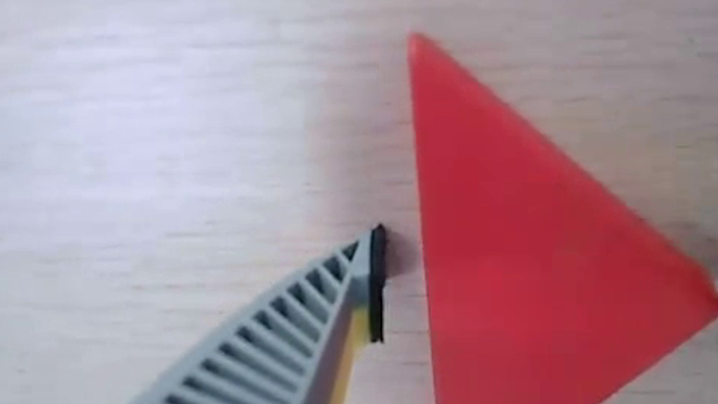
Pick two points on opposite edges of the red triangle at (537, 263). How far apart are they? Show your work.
Physical size ≈ 4.3 cm
Edge pixels: (427, 272), (679, 252)
Size in the image = √((679 - 427)² + (272 - 252)²) = 253 px
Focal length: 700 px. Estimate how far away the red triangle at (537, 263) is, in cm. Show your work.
Distance from the camera = focal length · physical size / size in the image = 700 · 4.3 / 253 = 11.9 cm
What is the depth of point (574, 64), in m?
0.106
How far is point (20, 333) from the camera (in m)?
0.130
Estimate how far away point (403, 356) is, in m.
0.132
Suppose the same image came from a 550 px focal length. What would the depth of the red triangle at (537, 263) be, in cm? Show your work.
Distance from the camera = focal length · physical size / size in the image = 550 · 4.3 / 253 = 9.3 cm
